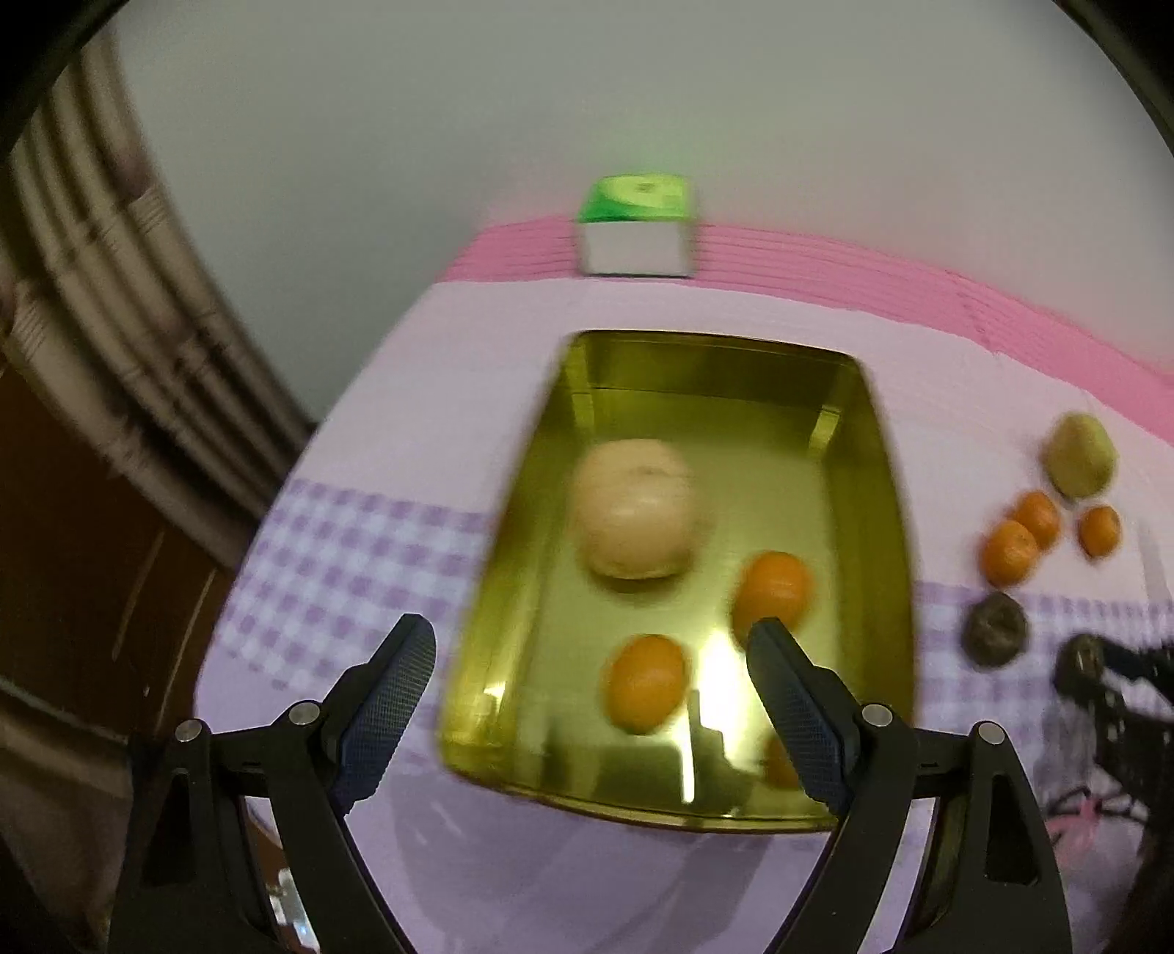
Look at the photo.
| the pale round fruit @ x=633, y=492 aperture needed | 6 centimeters |
| range to the pale round fruit @ x=633, y=492 | 19 centimeters |
